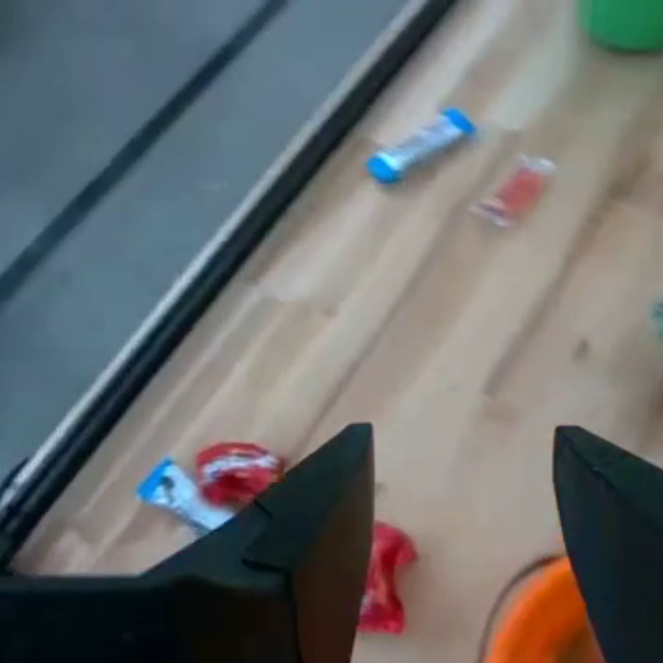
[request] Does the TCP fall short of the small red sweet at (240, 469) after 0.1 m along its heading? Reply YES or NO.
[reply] YES
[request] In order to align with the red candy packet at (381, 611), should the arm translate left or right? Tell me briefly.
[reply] Pretty sure it's left.
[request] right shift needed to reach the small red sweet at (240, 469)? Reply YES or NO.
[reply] NO
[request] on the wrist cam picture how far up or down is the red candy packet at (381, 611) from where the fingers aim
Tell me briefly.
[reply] I'd say 0.235 m down.
